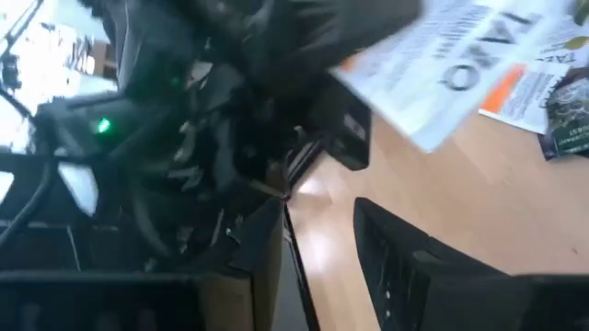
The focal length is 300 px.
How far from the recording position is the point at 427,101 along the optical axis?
121mm

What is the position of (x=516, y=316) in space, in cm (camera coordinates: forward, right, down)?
(3.8, 2.9, 2.0)

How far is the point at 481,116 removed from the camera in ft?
1.139

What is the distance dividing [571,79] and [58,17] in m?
2.853

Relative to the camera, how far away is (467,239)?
13.34 inches

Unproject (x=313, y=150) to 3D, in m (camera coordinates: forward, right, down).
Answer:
(0.611, 0.043, -0.029)

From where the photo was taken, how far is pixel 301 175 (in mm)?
660

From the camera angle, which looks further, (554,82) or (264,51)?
(554,82)

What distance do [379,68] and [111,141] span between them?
150mm

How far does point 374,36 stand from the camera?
140 millimetres

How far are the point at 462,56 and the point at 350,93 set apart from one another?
2.45 inches

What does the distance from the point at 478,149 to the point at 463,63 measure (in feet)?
0.902

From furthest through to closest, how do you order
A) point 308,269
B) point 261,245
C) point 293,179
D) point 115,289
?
point 293,179
point 308,269
point 261,245
point 115,289

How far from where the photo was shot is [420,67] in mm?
127

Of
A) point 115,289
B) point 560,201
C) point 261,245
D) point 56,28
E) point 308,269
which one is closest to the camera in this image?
point 115,289

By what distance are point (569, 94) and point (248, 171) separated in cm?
31.1

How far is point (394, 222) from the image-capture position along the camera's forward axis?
8.2cm

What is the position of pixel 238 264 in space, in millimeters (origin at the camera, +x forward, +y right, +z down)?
(61, -11, 20)

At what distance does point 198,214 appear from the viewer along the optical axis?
179 millimetres

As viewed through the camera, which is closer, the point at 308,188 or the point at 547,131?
the point at 547,131

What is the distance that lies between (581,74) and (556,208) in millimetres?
125

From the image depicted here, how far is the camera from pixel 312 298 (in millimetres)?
559

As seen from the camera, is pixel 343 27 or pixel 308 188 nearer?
pixel 343 27
